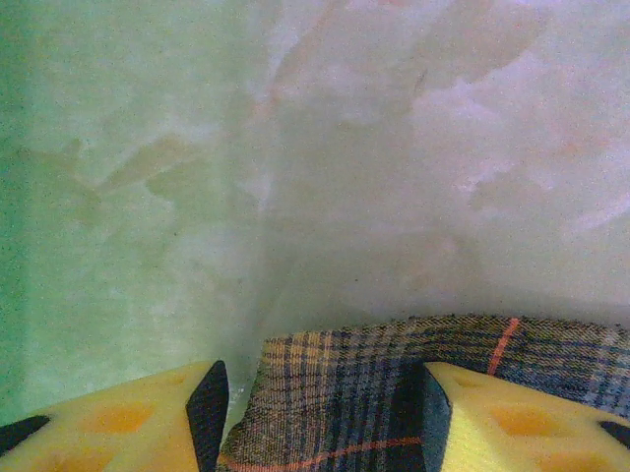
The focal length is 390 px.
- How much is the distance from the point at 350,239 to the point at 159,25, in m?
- approx. 0.060 meters
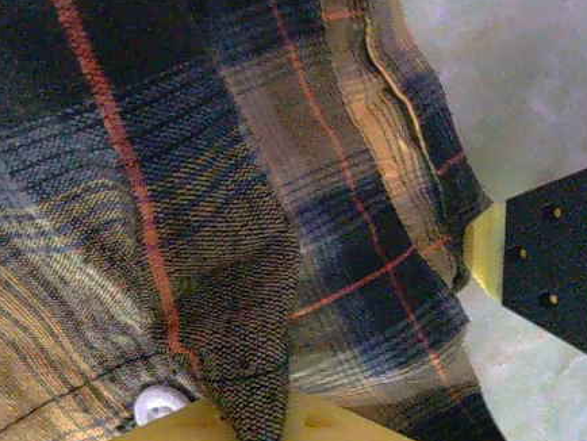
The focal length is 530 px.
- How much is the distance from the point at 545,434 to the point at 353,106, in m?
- approx. 0.194 meters
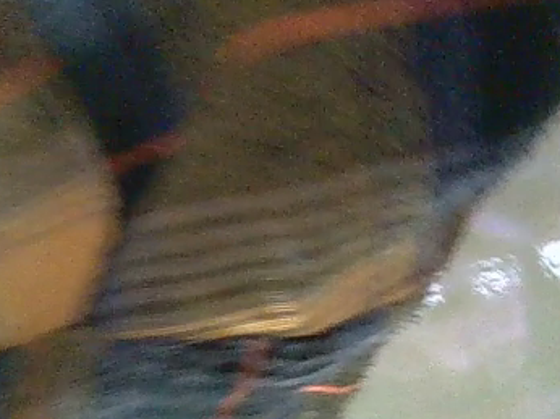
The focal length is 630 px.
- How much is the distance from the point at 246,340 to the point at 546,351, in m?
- approx. 0.064 meters
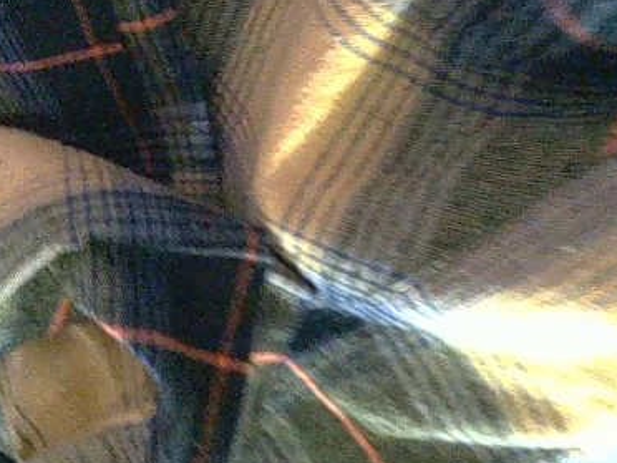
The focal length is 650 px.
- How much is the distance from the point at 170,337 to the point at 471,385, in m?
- approx. 0.059 meters
